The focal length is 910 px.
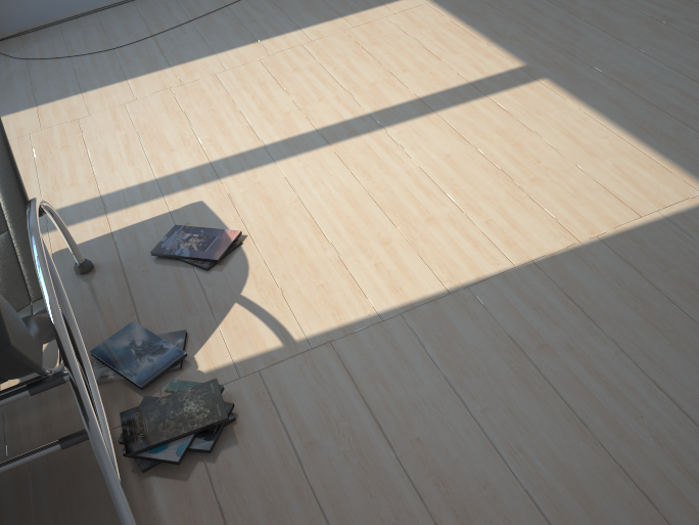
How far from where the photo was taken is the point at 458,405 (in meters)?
2.62

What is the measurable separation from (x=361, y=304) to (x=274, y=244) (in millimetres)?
553

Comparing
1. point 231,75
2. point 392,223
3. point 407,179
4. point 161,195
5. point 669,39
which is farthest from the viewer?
point 231,75

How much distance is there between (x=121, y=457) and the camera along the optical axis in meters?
2.71

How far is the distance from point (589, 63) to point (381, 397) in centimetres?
220

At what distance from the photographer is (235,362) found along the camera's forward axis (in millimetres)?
2959

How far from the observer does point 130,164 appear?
422 centimetres

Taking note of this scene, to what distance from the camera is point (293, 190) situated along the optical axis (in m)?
3.76

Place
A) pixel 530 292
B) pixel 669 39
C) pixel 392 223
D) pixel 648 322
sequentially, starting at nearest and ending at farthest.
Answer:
1. pixel 648 322
2. pixel 530 292
3. pixel 392 223
4. pixel 669 39

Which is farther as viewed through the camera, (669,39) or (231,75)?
(231,75)

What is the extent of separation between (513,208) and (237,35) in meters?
2.52

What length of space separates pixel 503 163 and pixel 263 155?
1090mm

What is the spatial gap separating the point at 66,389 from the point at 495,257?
1.51 m

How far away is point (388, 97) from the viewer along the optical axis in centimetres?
427

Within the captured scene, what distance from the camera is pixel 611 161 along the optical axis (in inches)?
137

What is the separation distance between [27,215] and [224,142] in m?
1.68

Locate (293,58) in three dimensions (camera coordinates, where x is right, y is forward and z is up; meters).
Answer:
(-0.29, 4.84, 1.08)

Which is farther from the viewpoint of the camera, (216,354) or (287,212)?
(287,212)

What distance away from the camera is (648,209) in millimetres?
3197

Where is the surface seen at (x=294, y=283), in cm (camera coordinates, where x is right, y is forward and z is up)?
(-19, 324, -8)

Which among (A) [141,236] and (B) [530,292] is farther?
(A) [141,236]

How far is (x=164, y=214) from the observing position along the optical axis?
3802mm

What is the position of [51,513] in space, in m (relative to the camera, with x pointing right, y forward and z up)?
(-0.85, 2.59, -0.71)
